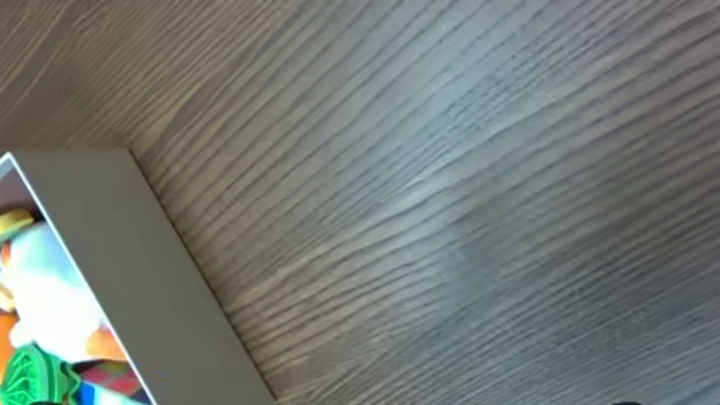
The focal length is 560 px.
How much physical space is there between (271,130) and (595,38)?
176 millimetres

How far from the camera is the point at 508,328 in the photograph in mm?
302

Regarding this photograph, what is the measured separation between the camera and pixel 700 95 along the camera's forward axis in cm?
26.7

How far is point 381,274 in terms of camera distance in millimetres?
319

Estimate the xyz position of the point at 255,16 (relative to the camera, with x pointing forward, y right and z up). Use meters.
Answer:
(0.324, -0.060, 0.107)

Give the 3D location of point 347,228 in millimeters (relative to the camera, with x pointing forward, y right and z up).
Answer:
(322, -8, -15)

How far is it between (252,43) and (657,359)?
27.5 centimetres

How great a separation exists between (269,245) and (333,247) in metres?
0.04

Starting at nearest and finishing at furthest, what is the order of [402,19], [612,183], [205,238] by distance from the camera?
[612,183]
[402,19]
[205,238]

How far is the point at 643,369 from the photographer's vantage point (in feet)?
0.94

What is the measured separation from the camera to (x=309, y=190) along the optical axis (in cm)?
32.6

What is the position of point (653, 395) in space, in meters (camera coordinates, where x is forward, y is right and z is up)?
(0.285, 0.148, -0.098)

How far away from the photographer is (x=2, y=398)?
12.32 inches

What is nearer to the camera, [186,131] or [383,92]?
[383,92]

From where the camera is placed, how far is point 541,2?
28.2 cm

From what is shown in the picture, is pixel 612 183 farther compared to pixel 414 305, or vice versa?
pixel 414 305

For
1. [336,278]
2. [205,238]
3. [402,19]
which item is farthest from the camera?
[205,238]

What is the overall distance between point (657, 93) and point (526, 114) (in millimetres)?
59

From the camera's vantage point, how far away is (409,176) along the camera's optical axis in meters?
0.31

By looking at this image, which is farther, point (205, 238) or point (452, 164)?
point (205, 238)

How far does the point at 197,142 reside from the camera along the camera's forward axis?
343mm

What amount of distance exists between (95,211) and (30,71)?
0.480 ft

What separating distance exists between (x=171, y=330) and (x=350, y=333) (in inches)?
4.03
